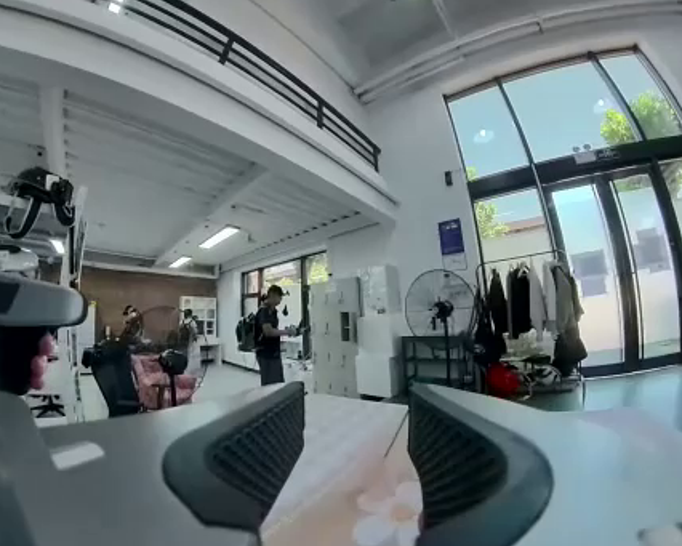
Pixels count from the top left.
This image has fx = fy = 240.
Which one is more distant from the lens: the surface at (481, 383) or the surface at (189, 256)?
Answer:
The farther one is the surface at (189, 256).
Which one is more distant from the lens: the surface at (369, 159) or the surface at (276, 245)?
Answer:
The farther one is the surface at (276, 245).
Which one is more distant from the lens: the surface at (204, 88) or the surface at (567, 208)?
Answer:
The farther one is the surface at (567, 208).
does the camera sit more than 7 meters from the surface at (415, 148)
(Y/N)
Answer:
N
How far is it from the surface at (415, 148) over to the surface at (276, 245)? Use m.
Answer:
Approximately 3.21 meters.
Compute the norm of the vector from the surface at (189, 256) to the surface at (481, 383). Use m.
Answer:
Roughly 5.54 meters.
